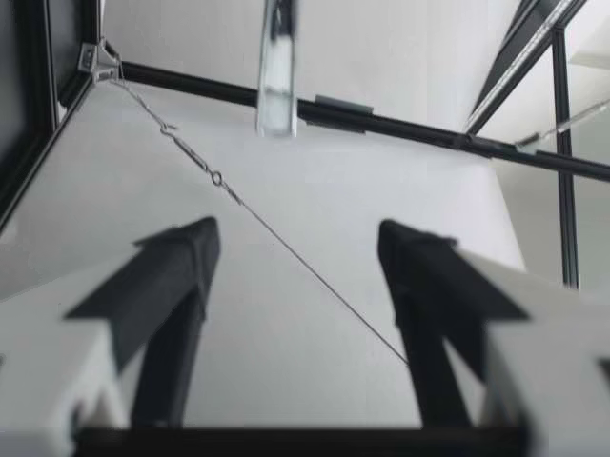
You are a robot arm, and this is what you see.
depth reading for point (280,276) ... 73 cm
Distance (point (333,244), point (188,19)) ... 43 cm
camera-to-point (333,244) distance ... 79 cm
